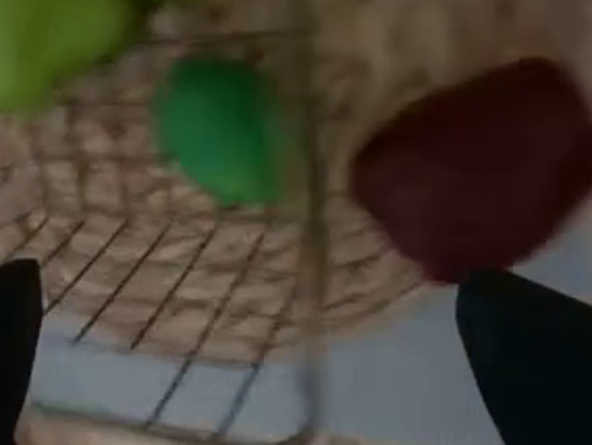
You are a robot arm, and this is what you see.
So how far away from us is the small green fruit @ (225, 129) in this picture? 25.8 centimeters
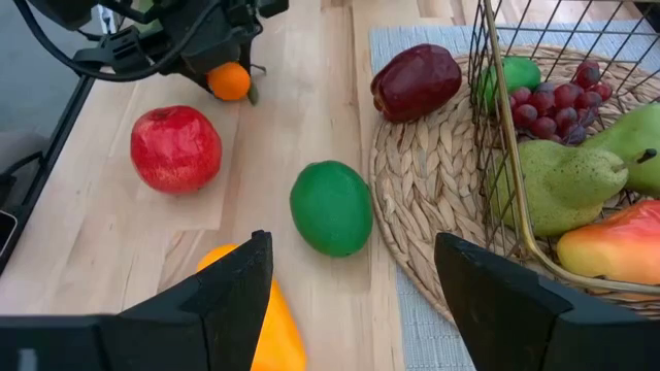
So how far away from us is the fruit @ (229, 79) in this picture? 35.6 centimeters
